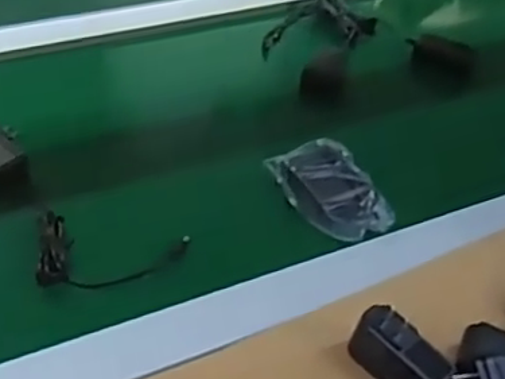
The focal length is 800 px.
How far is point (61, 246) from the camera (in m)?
0.670
